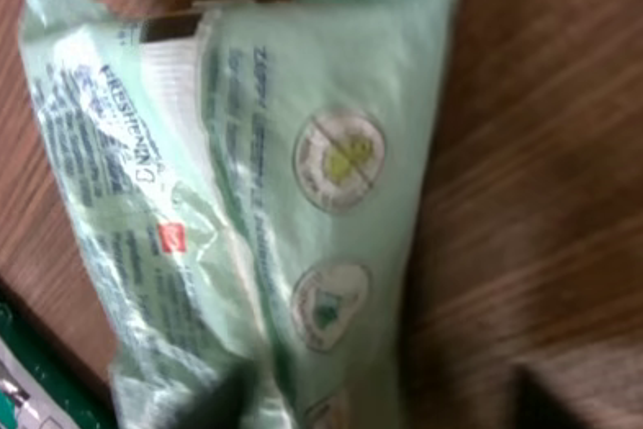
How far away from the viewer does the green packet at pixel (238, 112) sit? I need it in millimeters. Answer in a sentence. It's 71mm away.
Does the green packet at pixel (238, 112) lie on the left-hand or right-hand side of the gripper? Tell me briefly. Left!
